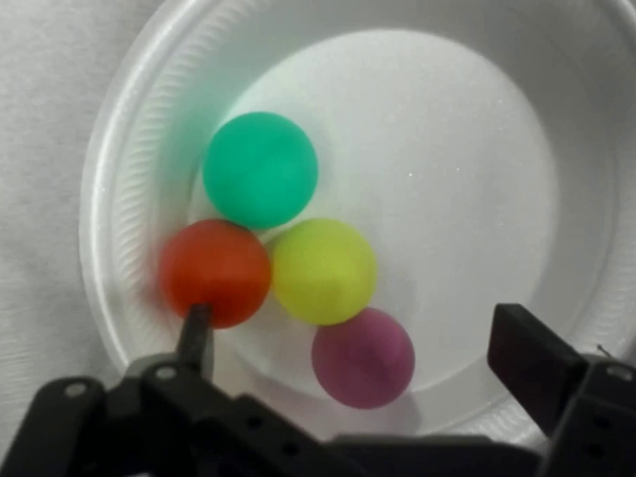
Q: The spot occupied by the bowl at (x=487, y=111) is where the red ball at (x=214, y=259) needs to end up; what move in the camera's left/right, up/down and forward/back directions gets it there? (Unit: meters) Roughly is fine. Use signs: + is right and up and forward.
A: [0.10, 0.06, 0.04]
Q: Which horizontal direction in the frame leads the red ball at (x=214, y=259) to the yellow ball at (x=323, y=257)?
A: right
Q: Is the yellow ball at (x=323, y=257) narrow enough for the fingers, given they open to 0.02 metres?
A: No.
Q: Looking at the picture, is the yellow ball at (x=323, y=257) down or up from the bowl at (x=487, y=111)? Just say which.
A: down
